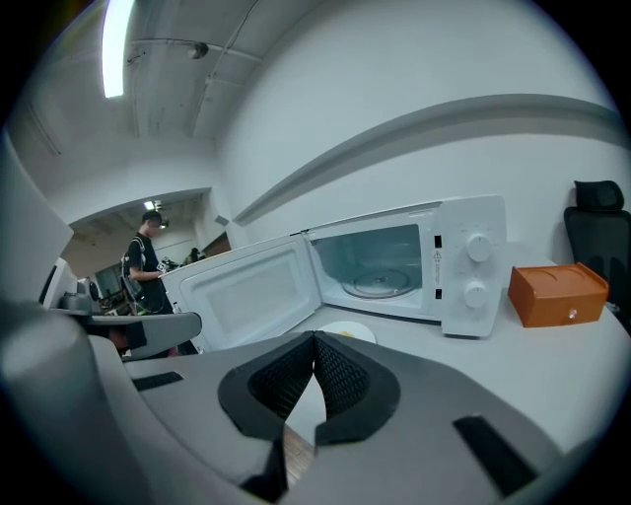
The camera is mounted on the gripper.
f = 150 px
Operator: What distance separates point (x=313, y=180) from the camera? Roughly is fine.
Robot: Approx. 1.21 m.
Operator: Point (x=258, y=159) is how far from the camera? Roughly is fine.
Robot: Approx. 1.37 m.
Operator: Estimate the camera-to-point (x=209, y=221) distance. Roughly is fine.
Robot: Approx. 3.14 m.
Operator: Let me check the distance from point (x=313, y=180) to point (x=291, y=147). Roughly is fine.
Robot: Approx. 0.34 m.
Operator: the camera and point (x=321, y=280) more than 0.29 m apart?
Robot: Yes.
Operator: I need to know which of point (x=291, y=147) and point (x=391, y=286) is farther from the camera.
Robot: Point (x=291, y=147).
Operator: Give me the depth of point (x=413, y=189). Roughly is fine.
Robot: Approx. 0.76 m.
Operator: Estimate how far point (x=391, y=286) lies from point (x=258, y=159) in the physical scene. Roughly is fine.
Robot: Approx. 1.69 m.
